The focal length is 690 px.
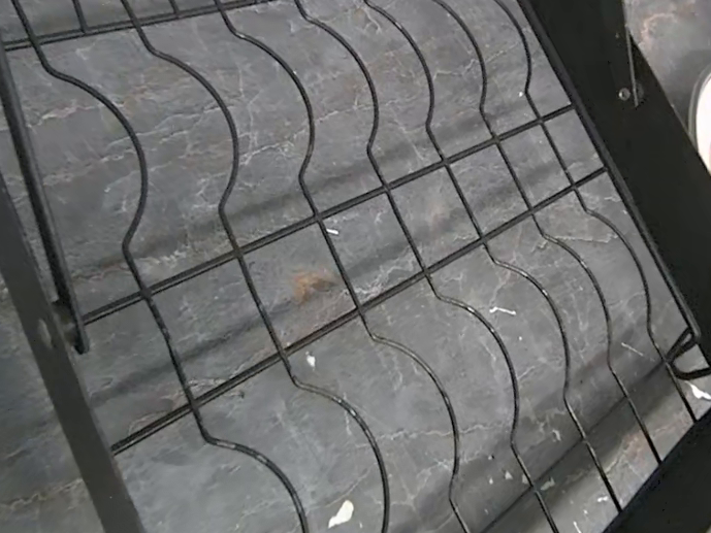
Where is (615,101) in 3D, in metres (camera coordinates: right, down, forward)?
(0.133, -0.079, 0.339)

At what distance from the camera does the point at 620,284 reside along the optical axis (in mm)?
366

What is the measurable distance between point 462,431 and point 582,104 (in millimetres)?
172

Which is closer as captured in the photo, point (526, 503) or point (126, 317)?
point (126, 317)

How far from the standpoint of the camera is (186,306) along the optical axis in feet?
0.85

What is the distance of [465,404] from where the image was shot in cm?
30.2

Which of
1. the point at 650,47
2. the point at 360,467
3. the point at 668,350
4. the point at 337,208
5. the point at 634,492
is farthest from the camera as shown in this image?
the point at 650,47

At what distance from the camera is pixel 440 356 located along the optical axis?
302 millimetres

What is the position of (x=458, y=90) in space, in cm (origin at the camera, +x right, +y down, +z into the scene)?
(5.4, -8.6, 34.9)

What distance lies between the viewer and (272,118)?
0.967 ft

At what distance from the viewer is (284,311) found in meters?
0.28

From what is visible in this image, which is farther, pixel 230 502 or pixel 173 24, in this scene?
pixel 173 24

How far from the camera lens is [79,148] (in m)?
0.26

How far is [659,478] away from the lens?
313 mm

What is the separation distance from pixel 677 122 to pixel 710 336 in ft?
0.34

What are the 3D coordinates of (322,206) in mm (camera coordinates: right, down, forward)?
(-13, -25, 295)

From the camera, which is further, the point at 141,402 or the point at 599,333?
the point at 599,333

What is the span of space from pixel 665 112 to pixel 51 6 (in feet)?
0.89

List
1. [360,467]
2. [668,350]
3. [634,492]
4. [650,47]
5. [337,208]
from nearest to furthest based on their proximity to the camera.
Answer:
[360,467] → [337,208] → [634,492] → [668,350] → [650,47]

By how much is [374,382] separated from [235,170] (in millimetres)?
97

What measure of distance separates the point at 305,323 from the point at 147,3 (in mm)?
137

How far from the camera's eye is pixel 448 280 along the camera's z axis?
314 millimetres

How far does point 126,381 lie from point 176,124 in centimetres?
9.3
